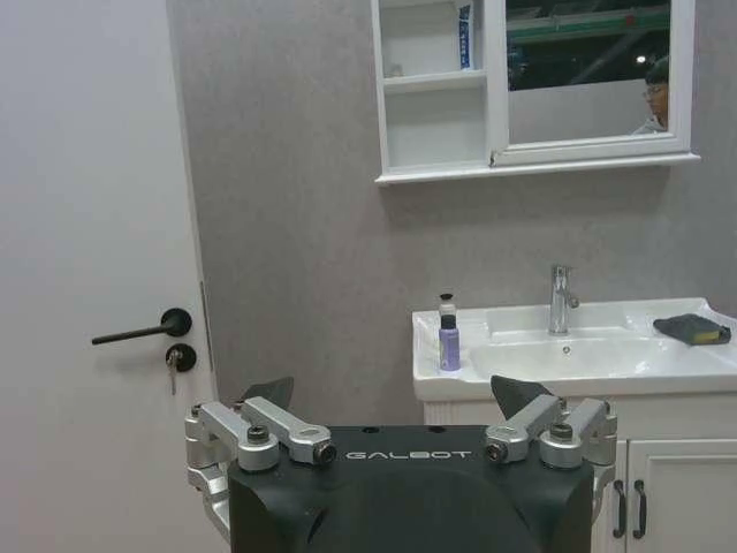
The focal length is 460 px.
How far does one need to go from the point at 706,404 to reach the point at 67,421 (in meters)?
1.192

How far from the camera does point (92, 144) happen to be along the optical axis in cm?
77.1

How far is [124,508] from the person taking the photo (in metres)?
0.856

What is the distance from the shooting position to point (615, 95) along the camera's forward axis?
1.126m

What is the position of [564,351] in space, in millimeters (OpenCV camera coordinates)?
(508, 183, 1184)

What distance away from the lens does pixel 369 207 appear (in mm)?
1300

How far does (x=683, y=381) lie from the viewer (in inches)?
32.70

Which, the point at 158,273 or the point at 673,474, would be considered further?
the point at 673,474

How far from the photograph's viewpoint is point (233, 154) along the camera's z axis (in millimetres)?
1313

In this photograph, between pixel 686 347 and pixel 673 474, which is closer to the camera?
pixel 673 474

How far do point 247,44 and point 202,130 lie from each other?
0.273 metres

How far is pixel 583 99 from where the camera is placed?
1.134m

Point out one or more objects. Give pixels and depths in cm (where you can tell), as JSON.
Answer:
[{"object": "cabinet", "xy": [432, 104], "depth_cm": 123.5}, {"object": "dark towel", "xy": [691, 330], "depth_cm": 109.2}, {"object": "small purple bottle", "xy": [448, 341], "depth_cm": 100.4}, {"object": "washbasin", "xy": [553, 373]}]

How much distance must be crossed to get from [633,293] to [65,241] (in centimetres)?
137.4

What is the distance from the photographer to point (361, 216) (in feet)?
4.282

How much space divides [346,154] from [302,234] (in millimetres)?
261

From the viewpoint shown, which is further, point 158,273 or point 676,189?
point 676,189

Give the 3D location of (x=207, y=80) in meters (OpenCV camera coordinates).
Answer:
(-0.468, -0.579, 1.287)
